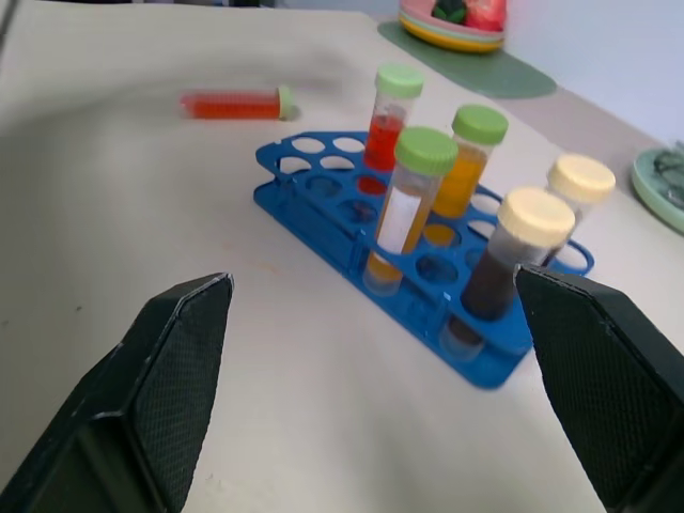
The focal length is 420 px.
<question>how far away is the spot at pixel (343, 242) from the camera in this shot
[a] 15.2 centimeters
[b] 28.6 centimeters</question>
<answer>[b] 28.6 centimeters</answer>
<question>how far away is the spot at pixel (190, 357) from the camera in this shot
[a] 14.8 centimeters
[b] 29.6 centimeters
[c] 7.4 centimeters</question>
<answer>[c] 7.4 centimeters</answer>
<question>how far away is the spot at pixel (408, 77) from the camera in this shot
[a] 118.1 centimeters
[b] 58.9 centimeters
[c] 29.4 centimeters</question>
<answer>[c] 29.4 centimeters</answer>
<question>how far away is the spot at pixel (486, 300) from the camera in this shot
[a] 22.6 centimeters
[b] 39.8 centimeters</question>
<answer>[a] 22.6 centimeters</answer>
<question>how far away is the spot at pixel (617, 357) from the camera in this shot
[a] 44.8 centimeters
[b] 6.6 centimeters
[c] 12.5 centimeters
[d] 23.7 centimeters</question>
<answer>[b] 6.6 centimeters</answer>
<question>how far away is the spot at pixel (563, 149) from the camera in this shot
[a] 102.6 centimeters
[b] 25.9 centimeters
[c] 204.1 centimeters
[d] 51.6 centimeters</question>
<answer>[d] 51.6 centimeters</answer>
